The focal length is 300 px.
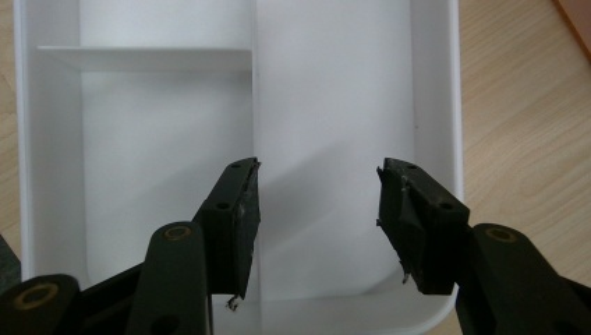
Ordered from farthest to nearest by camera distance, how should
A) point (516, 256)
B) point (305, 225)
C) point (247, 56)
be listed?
point (305, 225), point (247, 56), point (516, 256)

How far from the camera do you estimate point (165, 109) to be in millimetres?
134

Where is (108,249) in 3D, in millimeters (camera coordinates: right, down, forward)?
(-82, 36, 132)

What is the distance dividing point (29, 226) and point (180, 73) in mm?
80

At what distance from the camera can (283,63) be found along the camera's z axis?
0.14 meters

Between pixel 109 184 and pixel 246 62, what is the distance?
0.08 meters

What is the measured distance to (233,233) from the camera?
73 mm

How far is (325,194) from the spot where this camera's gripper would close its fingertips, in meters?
0.03

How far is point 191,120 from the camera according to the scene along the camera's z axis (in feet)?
0.44

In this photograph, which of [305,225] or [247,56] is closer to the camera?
[247,56]

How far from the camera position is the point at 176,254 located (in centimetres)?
6.3

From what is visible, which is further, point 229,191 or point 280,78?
point 280,78

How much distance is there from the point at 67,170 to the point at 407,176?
12.9cm

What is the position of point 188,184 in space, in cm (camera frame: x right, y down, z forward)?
(-4.8, 0.8, 13.5)

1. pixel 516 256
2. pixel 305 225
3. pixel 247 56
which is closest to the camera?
pixel 516 256

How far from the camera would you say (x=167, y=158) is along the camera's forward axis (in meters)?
0.13

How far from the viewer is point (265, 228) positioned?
0.14 m

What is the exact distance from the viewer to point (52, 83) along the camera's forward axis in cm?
11.3

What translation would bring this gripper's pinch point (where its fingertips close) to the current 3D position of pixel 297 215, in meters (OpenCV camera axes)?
(-0.009, 0.015, 0.027)

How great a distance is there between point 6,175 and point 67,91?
0.156ft

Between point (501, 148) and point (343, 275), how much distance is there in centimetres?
10.1

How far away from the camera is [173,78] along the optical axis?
134 millimetres

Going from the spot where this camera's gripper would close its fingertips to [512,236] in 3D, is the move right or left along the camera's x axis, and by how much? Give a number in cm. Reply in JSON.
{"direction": "right", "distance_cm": 3.9}

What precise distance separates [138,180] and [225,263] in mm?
80

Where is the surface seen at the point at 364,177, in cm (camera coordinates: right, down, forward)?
(3.2, 0.5, 14.3)

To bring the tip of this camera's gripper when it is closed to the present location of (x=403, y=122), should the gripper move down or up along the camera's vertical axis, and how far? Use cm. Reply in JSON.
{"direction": "up", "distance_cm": 2.9}

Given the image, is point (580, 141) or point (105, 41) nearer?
point (105, 41)
